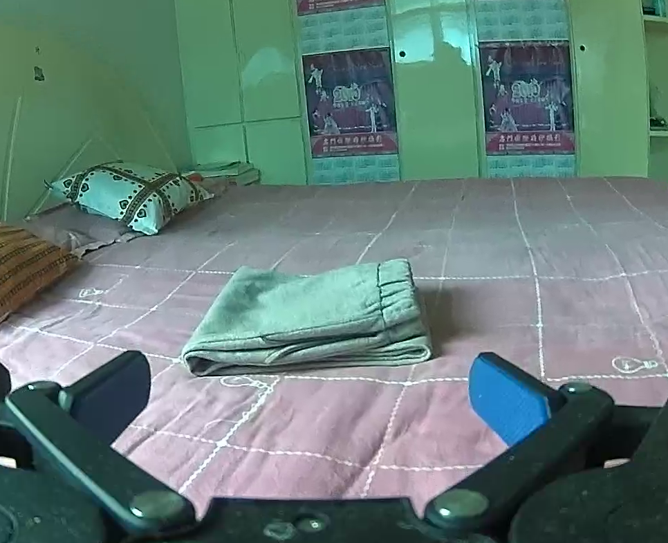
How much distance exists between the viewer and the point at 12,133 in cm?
128.4

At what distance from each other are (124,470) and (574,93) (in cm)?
221.3

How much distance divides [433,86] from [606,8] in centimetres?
83.9

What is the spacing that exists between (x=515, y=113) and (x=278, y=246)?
139.0 centimetres

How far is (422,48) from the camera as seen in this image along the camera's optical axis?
1964 mm

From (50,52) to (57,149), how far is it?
33.2cm

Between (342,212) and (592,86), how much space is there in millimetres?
1331

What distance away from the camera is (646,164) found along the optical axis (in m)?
1.893

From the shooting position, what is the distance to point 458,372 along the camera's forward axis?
1.815ft

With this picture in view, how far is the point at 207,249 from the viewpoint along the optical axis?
42.60 inches

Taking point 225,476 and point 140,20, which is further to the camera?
point 140,20

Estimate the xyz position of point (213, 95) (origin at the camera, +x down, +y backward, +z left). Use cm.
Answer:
(-81.3, -225.8, 56.0)

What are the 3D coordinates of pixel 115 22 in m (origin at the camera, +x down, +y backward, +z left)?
(-0.974, -1.736, 0.860)

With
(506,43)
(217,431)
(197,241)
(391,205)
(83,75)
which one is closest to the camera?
(217,431)

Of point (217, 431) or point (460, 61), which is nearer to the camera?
point (217, 431)

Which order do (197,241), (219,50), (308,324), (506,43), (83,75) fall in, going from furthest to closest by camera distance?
1. (219,50)
2. (506,43)
3. (83,75)
4. (197,241)
5. (308,324)

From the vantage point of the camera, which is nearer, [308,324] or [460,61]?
[308,324]

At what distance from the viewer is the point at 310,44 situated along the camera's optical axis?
206.9cm

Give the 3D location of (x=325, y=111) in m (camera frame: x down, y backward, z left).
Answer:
(-0.689, -2.161, 0.035)

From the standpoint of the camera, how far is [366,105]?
2.110 m

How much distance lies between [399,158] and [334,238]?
3.886ft

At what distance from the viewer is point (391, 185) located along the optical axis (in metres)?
1.549

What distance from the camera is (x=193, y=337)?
0.635 meters
